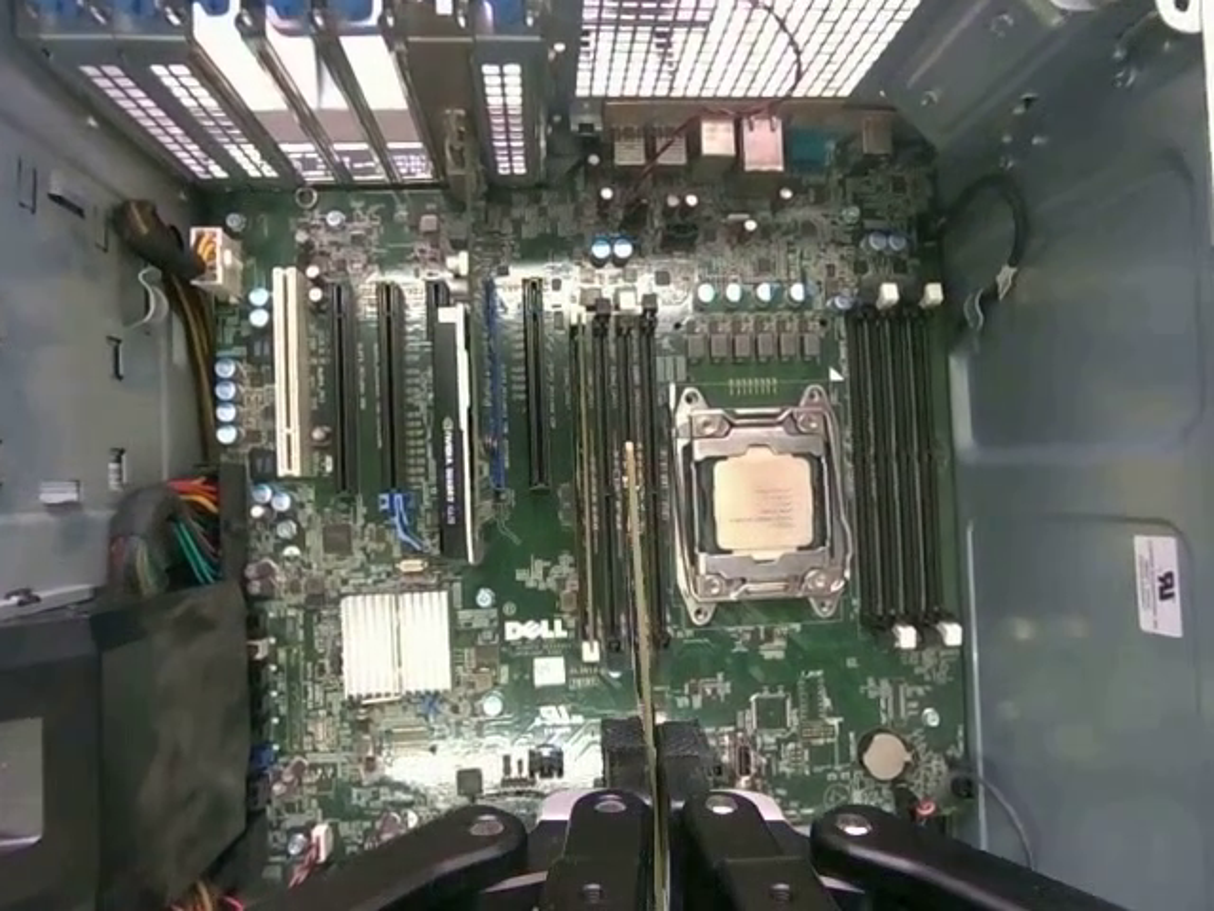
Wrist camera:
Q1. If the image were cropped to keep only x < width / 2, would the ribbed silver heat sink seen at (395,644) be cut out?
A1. no

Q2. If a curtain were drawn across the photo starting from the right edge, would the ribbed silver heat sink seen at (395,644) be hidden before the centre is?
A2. no

